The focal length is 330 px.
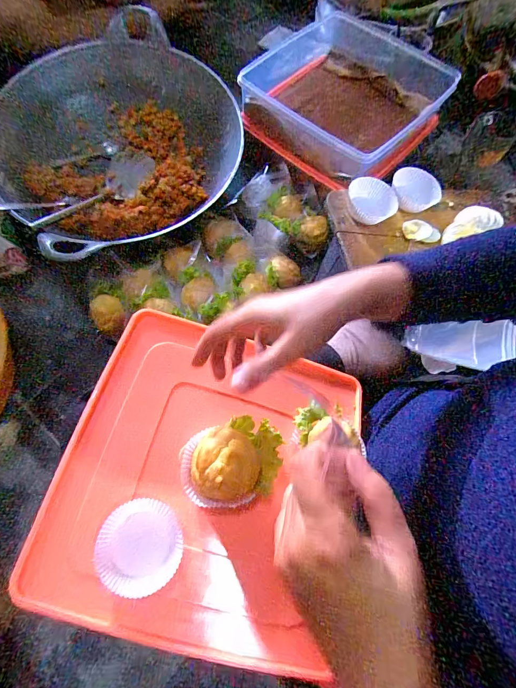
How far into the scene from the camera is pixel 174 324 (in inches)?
15.21

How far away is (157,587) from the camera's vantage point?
0.274 meters

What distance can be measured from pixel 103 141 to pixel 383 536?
2.538 ft

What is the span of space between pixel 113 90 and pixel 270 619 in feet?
2.893

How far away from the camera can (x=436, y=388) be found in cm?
40.4

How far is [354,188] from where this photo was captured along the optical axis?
473 millimetres

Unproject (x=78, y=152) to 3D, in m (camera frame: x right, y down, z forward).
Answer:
(-0.353, -0.374, 0.636)

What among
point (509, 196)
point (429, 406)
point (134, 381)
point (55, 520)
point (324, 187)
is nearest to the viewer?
point (55, 520)

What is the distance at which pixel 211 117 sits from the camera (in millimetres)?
645

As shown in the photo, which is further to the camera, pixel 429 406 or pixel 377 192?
pixel 377 192

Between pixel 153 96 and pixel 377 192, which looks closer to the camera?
pixel 377 192

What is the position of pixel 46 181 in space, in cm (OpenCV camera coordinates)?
(-37.0, -28.4, 56.5)

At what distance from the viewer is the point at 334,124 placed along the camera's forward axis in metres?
0.693

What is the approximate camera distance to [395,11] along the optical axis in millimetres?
727

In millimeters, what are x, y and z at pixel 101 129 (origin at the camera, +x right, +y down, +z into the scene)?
(-304, -414, 632)

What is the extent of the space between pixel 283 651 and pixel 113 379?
0.297 meters

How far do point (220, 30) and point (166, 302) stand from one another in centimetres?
84.5

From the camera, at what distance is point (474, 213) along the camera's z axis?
483 millimetres

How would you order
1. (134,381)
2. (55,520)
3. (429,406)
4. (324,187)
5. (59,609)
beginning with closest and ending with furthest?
(59,609) < (55,520) < (134,381) < (429,406) < (324,187)

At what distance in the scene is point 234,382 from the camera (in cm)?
26.3

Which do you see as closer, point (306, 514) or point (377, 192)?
point (306, 514)

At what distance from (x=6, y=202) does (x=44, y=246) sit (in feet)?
0.414

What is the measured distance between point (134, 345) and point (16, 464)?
0.283 m
